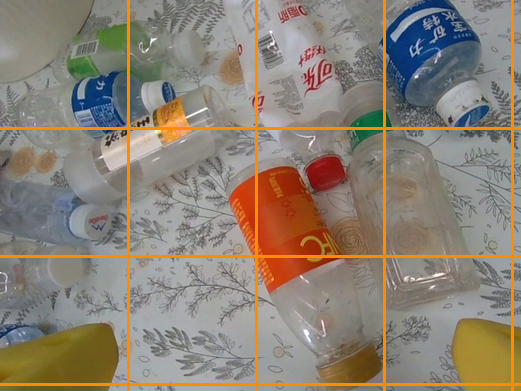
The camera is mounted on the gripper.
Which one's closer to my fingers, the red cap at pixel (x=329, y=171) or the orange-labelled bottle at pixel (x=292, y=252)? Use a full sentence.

Of the red cap at pixel (x=329, y=171) and the orange-labelled bottle at pixel (x=292, y=252), the one with less distance to the fingertips is the orange-labelled bottle.

